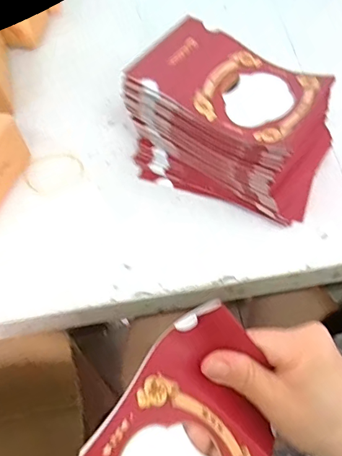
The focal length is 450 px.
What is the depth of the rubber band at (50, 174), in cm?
39.7
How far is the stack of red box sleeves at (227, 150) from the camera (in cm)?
39.3
